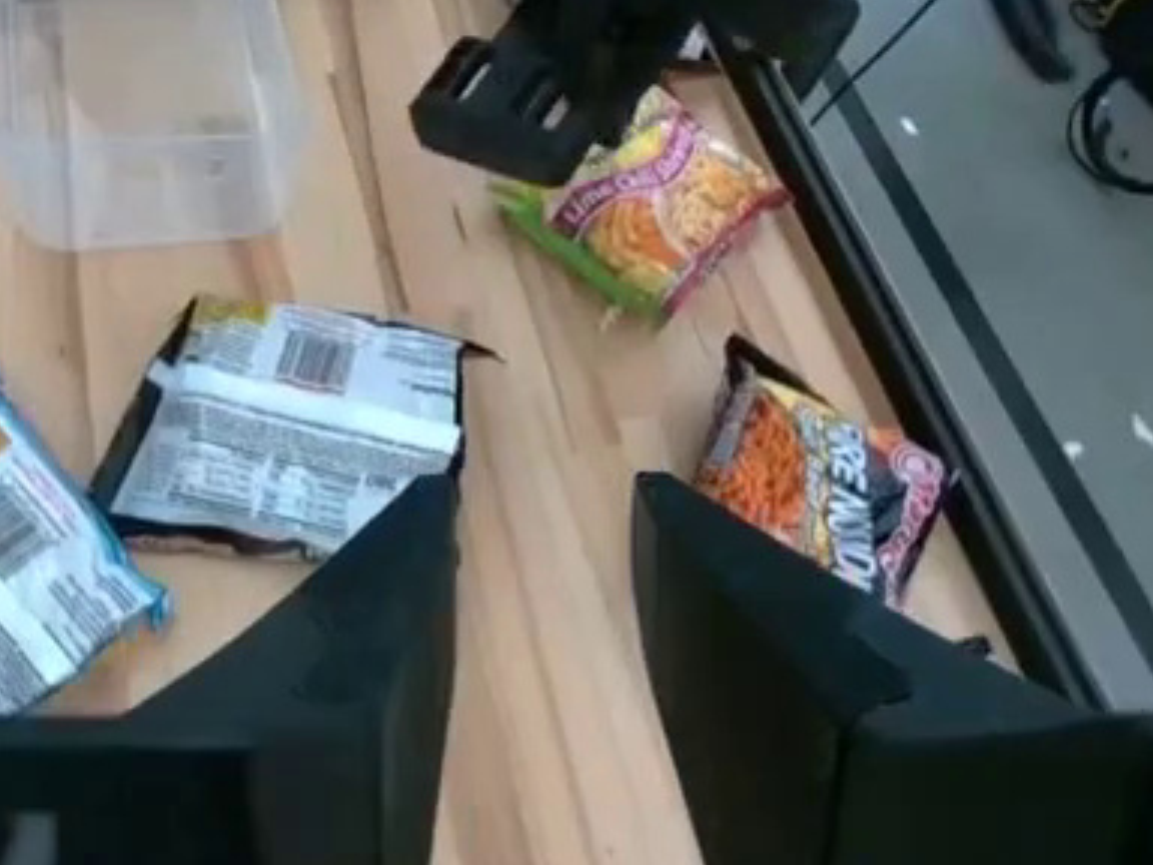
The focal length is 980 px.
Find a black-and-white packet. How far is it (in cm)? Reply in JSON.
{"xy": [292, 430], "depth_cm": 38.3}
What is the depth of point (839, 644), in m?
0.066
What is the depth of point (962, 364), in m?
1.663
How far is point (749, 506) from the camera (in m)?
0.411
